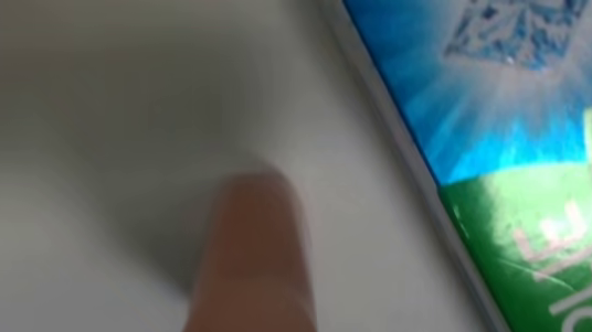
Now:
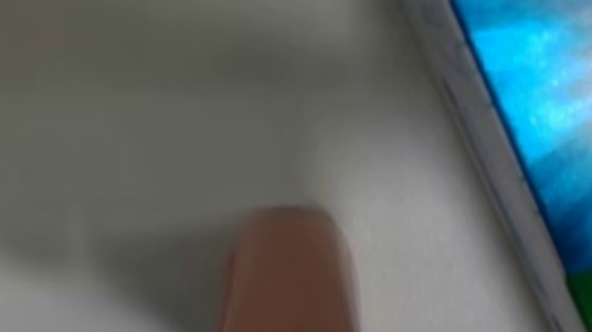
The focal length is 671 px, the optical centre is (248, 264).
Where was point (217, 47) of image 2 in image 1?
[203, 74]
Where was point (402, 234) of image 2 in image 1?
[342, 212]
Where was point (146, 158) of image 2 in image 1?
[151, 156]
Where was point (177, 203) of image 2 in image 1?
[174, 191]
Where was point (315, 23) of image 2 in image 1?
[271, 57]
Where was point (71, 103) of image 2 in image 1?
[97, 115]
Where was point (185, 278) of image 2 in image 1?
[180, 251]
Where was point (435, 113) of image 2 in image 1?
[360, 120]
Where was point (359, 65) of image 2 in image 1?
[304, 86]
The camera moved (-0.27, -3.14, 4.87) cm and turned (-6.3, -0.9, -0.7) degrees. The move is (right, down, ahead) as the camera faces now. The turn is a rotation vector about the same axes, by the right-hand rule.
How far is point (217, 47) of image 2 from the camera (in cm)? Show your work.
In image 1: (203, 74)
Lens distortion: small
Without the rotation = (203, 74) rotated by (6.3, 0.9, 0.7) degrees = (215, -9)
Shift in y = -9 - 47 = -56 px
Pixels from centre = -9 - 264 = -273 px
Depth = (focal length * move down - pixels from centre * move ahead) / shift = (671 * (-3.14) - (-273) * 4.87) / (-56) = (-2106.94 - (-1329.51)) / (-56) = -777.43 / (-56) = 13.9 cm
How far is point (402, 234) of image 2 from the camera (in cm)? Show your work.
In image 1: (342, 212)
Lens distortion: small
Without the rotation = (342, 212) rotated by (6.3, 0.9, 0.7) degrees = (355, 138)
Shift in y = 138 - 234 = -96 px
Pixels from centre = 138 - 264 = -126 px
Depth = (focal length * move down - pixels from centre * move ahead) / shift = (671 * (-3.14) - (-126) * 4.87) / (-96) = (-2106.94 - (-613.62)) / (-96) = -1493.32 / (-96) = 15.6 cm
